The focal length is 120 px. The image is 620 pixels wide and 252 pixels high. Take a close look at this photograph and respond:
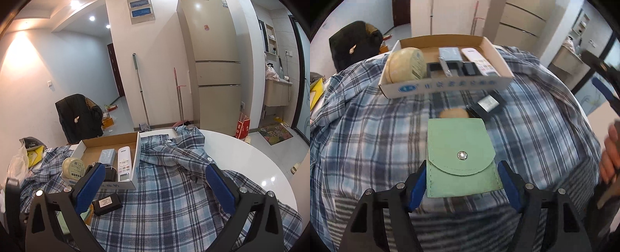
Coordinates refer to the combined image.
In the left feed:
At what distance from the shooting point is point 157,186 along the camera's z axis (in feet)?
0.83

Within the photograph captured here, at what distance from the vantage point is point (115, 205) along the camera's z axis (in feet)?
0.67

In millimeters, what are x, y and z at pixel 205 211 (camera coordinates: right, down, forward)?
(99, 158, 173)

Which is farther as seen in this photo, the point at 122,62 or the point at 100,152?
the point at 122,62

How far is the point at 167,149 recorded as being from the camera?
0.32m

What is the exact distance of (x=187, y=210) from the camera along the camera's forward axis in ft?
0.61

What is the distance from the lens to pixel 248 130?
4.055 ft

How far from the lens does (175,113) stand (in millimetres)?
1745

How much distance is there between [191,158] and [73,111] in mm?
1574

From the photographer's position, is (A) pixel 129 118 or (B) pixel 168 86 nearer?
(B) pixel 168 86

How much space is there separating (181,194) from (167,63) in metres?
1.54

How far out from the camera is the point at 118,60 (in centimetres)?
141.1

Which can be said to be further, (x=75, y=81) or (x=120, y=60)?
(x=75, y=81)

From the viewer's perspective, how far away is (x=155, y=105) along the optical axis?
5.596 feet

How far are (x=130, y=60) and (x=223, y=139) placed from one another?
1.54 metres

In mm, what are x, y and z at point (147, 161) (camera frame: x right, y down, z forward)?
(-18, 89, 323)

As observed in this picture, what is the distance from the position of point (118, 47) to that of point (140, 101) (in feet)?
2.83

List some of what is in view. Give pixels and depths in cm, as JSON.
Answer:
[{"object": "white round table", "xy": [242, 155], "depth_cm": 26.7}, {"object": "black block", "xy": [107, 202], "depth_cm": 20.8}, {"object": "dark jacket", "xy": [81, 116], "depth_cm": 131.5}, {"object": "plaid shirt", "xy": [164, 203], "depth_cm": 21.1}, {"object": "box", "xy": [135, 155], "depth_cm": 29.3}]
